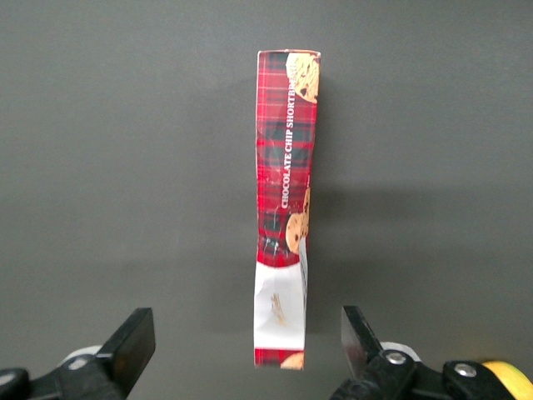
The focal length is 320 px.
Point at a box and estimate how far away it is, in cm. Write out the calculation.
Location: (286, 167)
Endpoints: (274, 365), (289, 49)
Span in pixels = √((289 − 274)² + (365 − 49)²) = 316 px
Real span ≈ 23.2 cm
Distance from the camera = focal length × real span / span in pixels = 320 × 23.2 / 316 = 23.5 cm
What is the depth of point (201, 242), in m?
0.323
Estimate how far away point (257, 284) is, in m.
0.238
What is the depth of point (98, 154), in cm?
31.0
